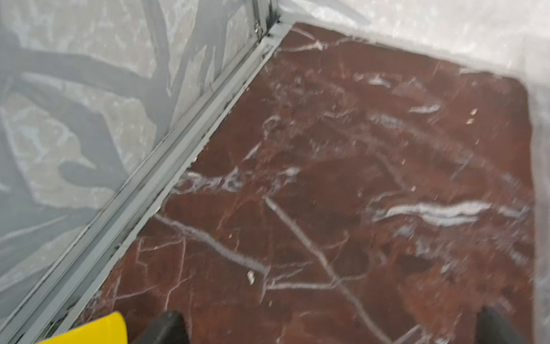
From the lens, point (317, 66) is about 16.0 inches away.
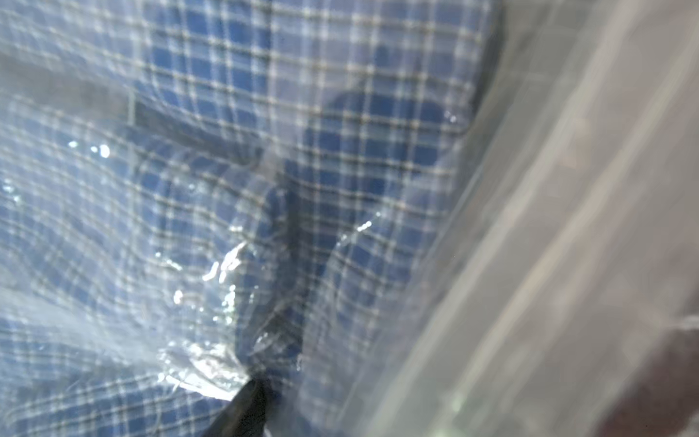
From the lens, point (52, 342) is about 4.5 inches away.
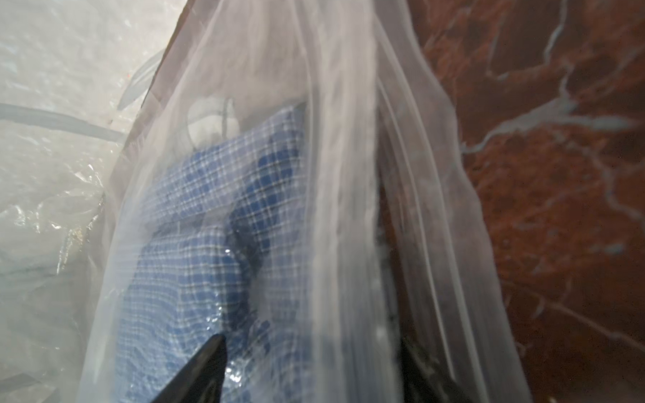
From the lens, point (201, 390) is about 2.8 inches away.
